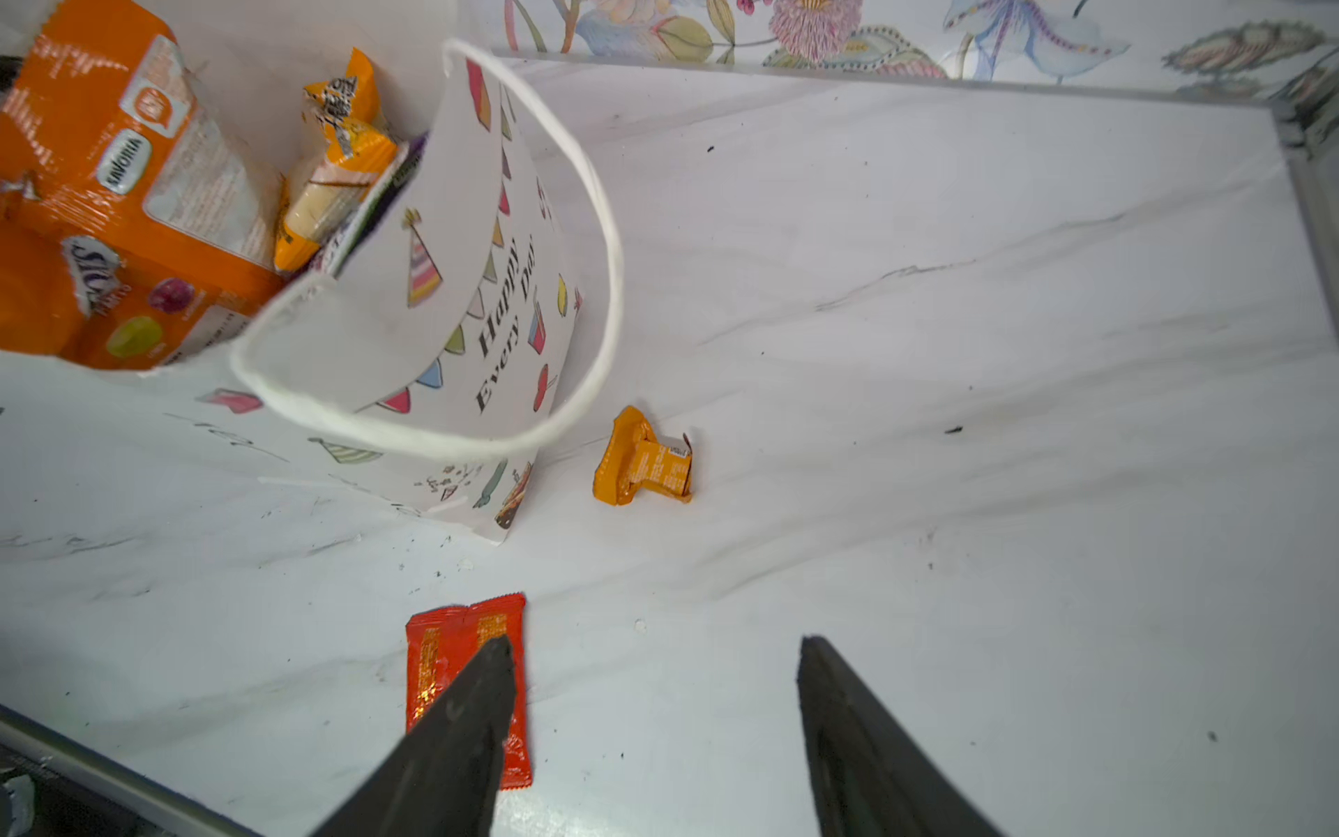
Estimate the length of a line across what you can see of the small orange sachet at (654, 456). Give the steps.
Actual size ≈ 6.4 cm
Edge pixels: (604, 455), (691, 457)
Size in pixels = sqrt((691 - 604)^2 + (457 - 455)^2) = 87 px
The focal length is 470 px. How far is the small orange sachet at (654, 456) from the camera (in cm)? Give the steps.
Distance from the camera = focal length * actual size / size in pixels = 470 * 6.4 / 87 = 34.6 cm
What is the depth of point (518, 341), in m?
0.234
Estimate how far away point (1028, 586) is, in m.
0.303
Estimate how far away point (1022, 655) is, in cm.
29.0
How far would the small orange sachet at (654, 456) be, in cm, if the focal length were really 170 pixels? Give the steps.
Distance from the camera = focal length * actual size / size in pixels = 170 * 6.4 / 87 = 12.5 cm
